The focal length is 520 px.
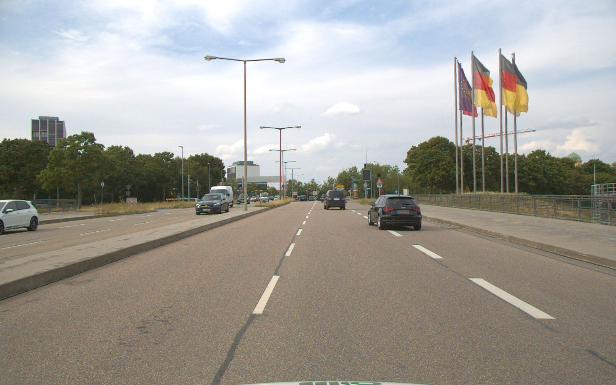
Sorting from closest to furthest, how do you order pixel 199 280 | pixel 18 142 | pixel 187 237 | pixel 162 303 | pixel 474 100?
pixel 162 303 < pixel 199 280 < pixel 187 237 < pixel 474 100 < pixel 18 142

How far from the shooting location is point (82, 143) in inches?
2843

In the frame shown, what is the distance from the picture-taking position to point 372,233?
19.2 metres

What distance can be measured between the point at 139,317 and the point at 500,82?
71046mm

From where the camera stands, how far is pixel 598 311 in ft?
21.9

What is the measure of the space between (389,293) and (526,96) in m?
71.4

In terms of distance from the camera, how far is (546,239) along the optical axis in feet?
48.9

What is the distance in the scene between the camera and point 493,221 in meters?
22.9

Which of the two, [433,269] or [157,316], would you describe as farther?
[433,269]

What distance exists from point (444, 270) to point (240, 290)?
14.4 feet

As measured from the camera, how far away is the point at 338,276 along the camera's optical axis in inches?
369

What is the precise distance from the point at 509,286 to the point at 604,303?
5.12ft

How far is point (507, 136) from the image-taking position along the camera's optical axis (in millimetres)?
75444

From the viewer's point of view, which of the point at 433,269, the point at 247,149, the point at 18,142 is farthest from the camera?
the point at 18,142

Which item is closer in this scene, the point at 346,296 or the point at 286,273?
the point at 346,296

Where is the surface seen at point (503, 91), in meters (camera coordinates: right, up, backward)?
(25.89, 12.63, -70.31)

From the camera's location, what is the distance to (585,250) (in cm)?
1225

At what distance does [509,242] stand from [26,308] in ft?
44.3

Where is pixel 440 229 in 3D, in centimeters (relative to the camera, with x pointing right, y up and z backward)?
(532, -159, -2161)

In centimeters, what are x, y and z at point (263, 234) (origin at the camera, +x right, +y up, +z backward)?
(-179, -154, -1872)

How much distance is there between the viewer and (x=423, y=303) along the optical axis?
705 cm

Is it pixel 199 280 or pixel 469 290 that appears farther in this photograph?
pixel 199 280

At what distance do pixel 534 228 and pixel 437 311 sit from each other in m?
13.6
